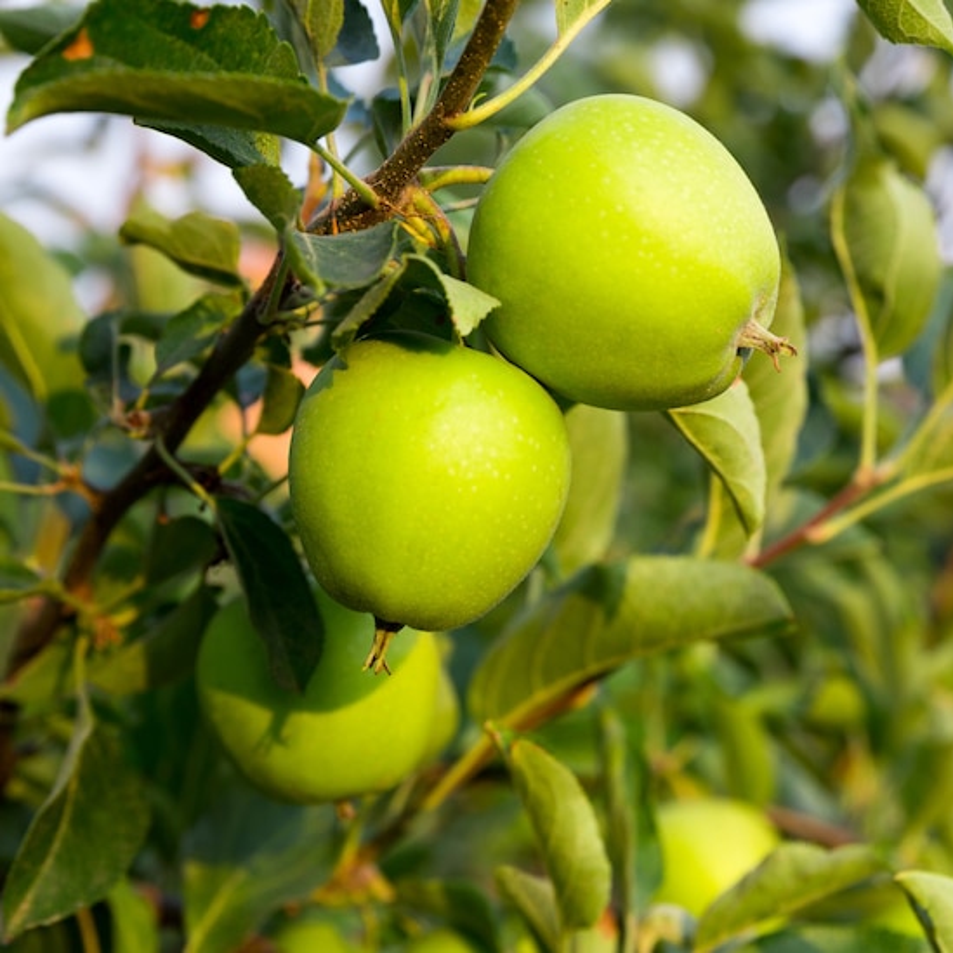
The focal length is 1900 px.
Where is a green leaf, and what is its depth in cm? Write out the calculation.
Pixel: (618, 629)
Edge pixels: (469, 688), (768, 577)
Span in the image = sqrt((768 - 469)^2 + (688 - 577)^2) = 319 px
True span ≈ 8.9 cm
Depth = focal length * true span / span in the image = 1900 * 8.9 / 319 = 53.0 cm
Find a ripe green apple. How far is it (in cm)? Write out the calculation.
Pixel: (624, 256)
Edge pixels: (533, 127), (724, 387)
Span in the image = sqrt((724 - 533)^2 + (387 - 127)^2) = 323 px
True span ≈ 6.6 cm
Depth = focal length * true span / span in the image = 1900 * 6.6 / 323 = 38.8 cm
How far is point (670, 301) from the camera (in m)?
0.38
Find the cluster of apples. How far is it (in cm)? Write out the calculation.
Pixel: (492, 429)
Edge pixels: (247, 773), (705, 132)
Span in the image = sqrt((705 - 247)^2 + (773 - 132)^2) = 788 px
True span ≈ 16.2 cm
Depth = focal length * true span / span in the image = 1900 * 16.2 / 788 = 39.1 cm
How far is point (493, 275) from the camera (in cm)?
39.1
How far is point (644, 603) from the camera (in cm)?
52.4
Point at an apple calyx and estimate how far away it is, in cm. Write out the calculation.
Pixel: (764, 342)
Edge pixels: (740, 328), (794, 356)
Span in the image = sqrt((794 - 740)^2 + (356 - 328)^2) = 61 px
True span ≈ 1.3 cm
Depth = focal length * true span / span in the image = 1900 * 1.3 / 61 = 40.5 cm
